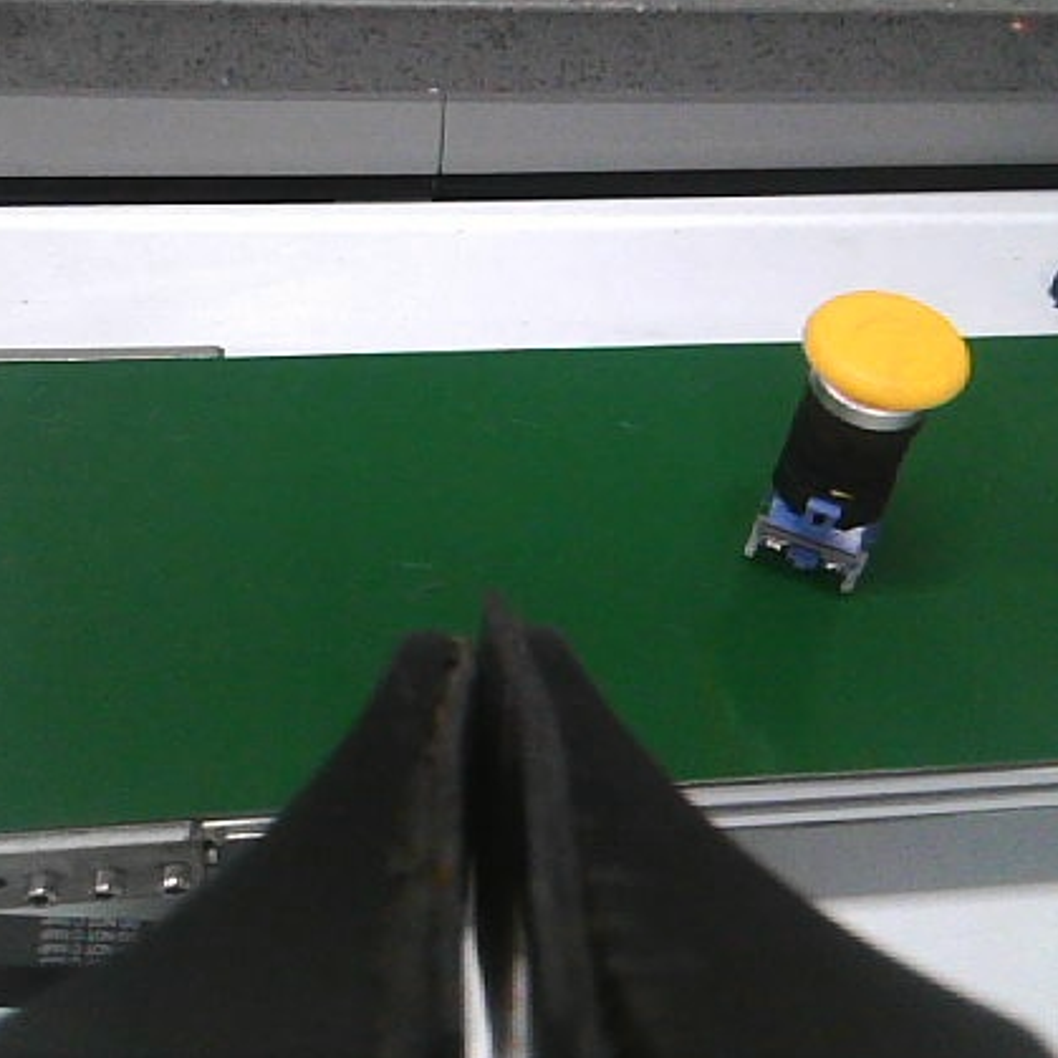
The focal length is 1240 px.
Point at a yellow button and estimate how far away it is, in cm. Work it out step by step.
Pixel: (885, 349)
Opposite edges: (806, 350), (968, 350)
Size in the image = 968 − 806 = 162 px
Physical size ≈ 3.7 cm
Depth = focal length × physical size / size in the image = 1240 × 3.7 / 162 = 28.3 cm
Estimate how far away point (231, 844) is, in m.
0.28
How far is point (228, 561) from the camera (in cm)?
33.0
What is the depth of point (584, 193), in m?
0.57
